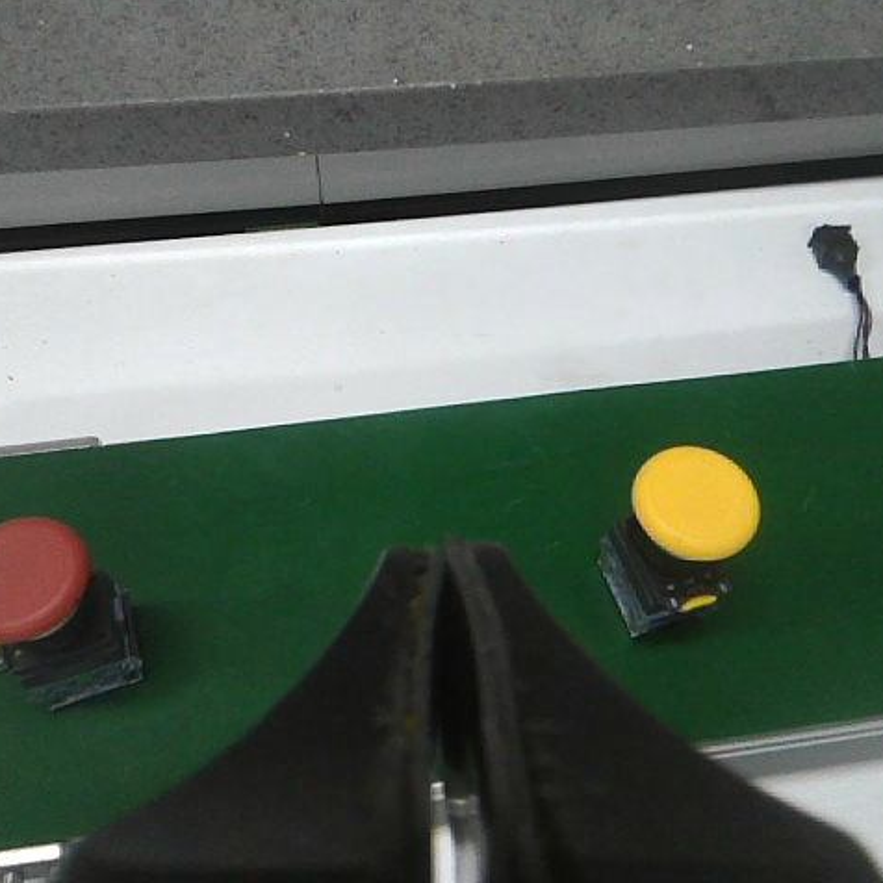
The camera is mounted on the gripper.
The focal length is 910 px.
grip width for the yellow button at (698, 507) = 4 cm
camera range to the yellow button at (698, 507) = 28 cm
